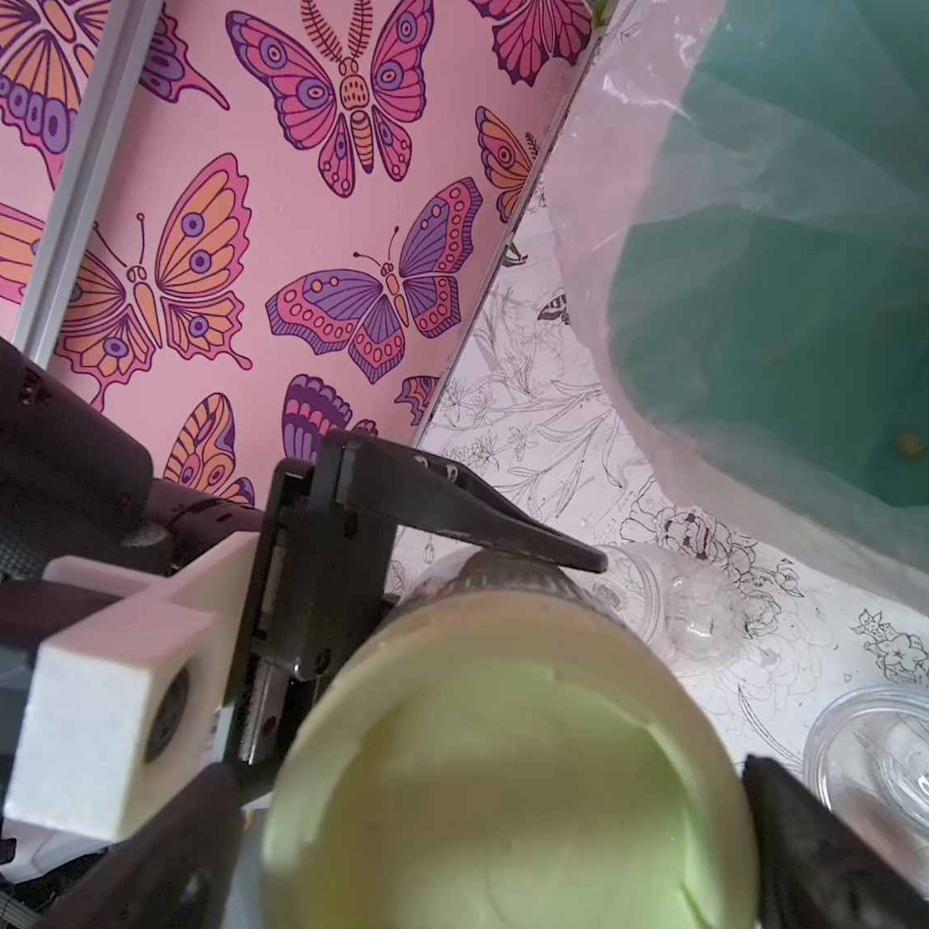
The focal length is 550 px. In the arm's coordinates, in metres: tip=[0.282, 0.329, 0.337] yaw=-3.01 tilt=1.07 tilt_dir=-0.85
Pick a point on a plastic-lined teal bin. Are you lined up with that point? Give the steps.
Plastic-lined teal bin: at (819, 254)
Where the gripper would land if lowered vertically: (489, 796)
Error right in the picture ≈ 0.043 m
Error up in the picture ≈ 0.166 m
Picture right, in the arm's axes = (cos(yaw), sin(yaw)) = (cos(-3.01), sin(-3.01)) = (-0.991, -0.131)
Picture up, in the arm's axes = (-sin(yaw), cos(yaw)) = (0.131, -0.991)
Move = error right × picture right + error up × picture up = 0.043 × (-0.991, -0.131) + 0.166 × (0.131, -0.991) = (-0.021, -0.170) m
New position = tip + move = (0.282, 0.329) + (-0.021, -0.170) = (0.261, 0.159) m
Length of the move = √((-0.021)² + (-0.170)²) = 0.171 m
Lined up (within 0.02 m)? 0.171 ≥ 0.02, so no
